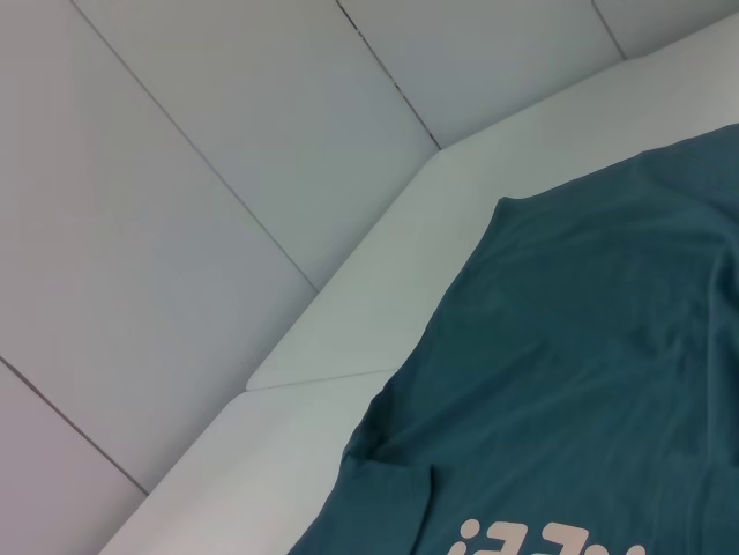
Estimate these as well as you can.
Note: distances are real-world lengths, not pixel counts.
The distance separating the spot at (83, 56) and the spot at (308, 63) is roughly 14.1 inches.
The camera is separated from the spot at (685, 431) by 15.9 inches.
Relative to the camera, the spot at (330, 504) sits at a depth of 21.9 inches.
Between the spot at (325, 473) and the spot at (169, 498), the nearer to the camera turns out to be the spot at (325, 473).
In camera coordinates, the spot at (440, 406) has a depth of 23.1 inches.
The range from the camera to the spot at (308, 63) is 45.5 inches.
